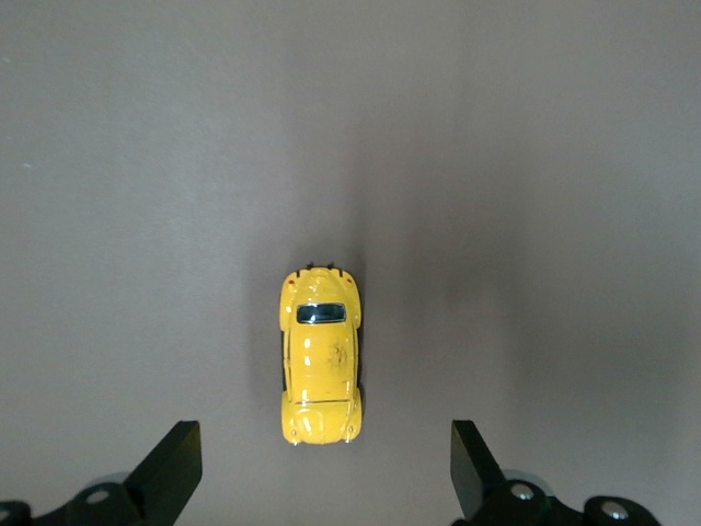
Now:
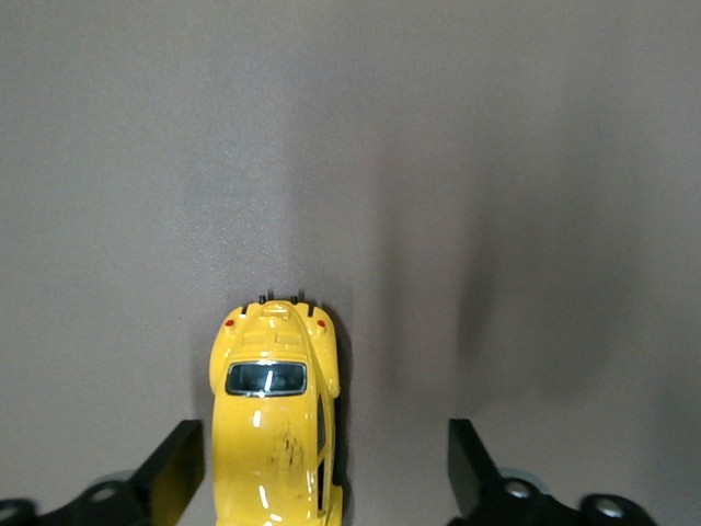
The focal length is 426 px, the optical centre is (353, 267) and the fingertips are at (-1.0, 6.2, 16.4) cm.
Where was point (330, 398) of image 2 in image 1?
[355, 327]
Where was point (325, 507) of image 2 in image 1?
[354, 395]
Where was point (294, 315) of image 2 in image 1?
[331, 276]
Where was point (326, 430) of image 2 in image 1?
[355, 346]
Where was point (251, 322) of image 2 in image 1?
[305, 281]
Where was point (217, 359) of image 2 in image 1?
[287, 302]
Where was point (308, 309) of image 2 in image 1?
[339, 272]
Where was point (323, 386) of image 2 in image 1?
[352, 319]
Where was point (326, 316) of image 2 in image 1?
[351, 276]
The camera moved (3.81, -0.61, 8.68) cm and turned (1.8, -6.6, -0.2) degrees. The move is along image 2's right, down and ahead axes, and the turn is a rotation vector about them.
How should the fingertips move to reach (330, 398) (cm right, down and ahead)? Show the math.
Match in image 1: (355, 327)
Lens distortion: small
Without the rotation = (355, 327) rotated by (-1.8, 6.6, 0.2) degrees = (404, 341)
Shift in x = 404 - 330 = 74 px
Pixels from centre = 404 - 353 = 51 px
Depth = (focal length · move right - pixels from centre · move ahead) / shift = (426 · 3.81 - 51 · 8.68) / 74 = (1623.06 - 442.68) / 74 = 1180.38 / 74 = 16.0 cm
Right of the camera = (x - centre x) · depth / focal length = (330 - 353) · 16.0 / 426 = -0.9 cm
Down from the camera = (y - centre y) · depth / focal length = (398 - 267) · 16.0 / 426 = 4.9 cm
Offset = (right, down, depth) - fingertips = (-0.9, 4.9, 16.0) - (-1.0, 6.2, 16.4) = (0.1, -1.3, -0.4) cm
Is that point where the fingertips would close? maybe
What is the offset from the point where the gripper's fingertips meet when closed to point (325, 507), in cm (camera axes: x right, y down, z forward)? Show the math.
Match in image 1: (354, 395)
Lens distortion: small
Without the rotation = (354, 395) rotated by (-1.8, 6.6, 0.2) degrees = (403, 411)
Shift in y = 411 - 507 = -96 px
Pixels from centre = 411 - 267 = 144 px
Depth = (focal length · move down - pixels from centre · move ahead) / shift = (426 · (-0.61) - 144 · 8.68) / (-96) = (-259.86 - 1249.92) / (-96) = -1509.78 / (-96) = 15.7 cm
Right of the camera = (x - centre x) · depth / focal length = (325 - 353) · 15.7 / 426 = -1.0 cm
Down from the camera = (y - centre y) · depth / focal length = (507 - 267) · 15.7 / 426 = 8.8 cm
Offset = (right, down, depth) - fingertips = (-1.0, 8.8, 15.7) - (-1.0, 6.2, 16.4) = (0.0, 2.6, -0.7) cm
Is that point where the fingertips would close? no
